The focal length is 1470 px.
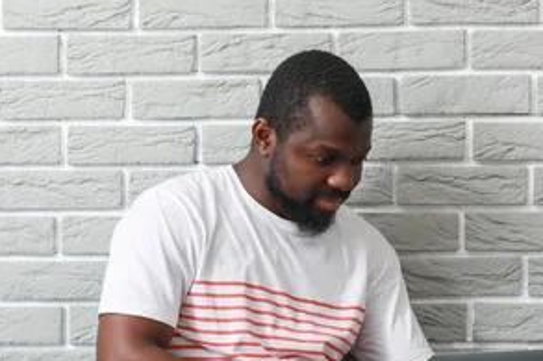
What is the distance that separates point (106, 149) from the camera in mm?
3003

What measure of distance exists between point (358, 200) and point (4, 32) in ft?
2.61

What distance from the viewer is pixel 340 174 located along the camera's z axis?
269 centimetres

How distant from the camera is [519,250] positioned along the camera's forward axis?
298 centimetres

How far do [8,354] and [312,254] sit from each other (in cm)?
69

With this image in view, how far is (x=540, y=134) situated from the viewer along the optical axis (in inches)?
117

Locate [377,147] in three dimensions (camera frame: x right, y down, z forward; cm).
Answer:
(22, -7, 300)

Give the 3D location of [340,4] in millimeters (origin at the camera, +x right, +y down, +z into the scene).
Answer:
(139, -357, 2985)

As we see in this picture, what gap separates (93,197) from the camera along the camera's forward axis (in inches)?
118

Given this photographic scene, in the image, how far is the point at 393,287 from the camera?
9.34 ft

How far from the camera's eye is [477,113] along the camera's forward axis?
2977 millimetres

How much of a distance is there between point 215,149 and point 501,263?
63 cm

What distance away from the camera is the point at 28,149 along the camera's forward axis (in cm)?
301

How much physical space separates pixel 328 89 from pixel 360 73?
0.31 metres

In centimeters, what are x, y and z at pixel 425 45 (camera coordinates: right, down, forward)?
(31, -27, 298)

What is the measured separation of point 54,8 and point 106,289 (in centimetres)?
70

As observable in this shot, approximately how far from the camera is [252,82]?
118 inches

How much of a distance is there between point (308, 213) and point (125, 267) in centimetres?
36
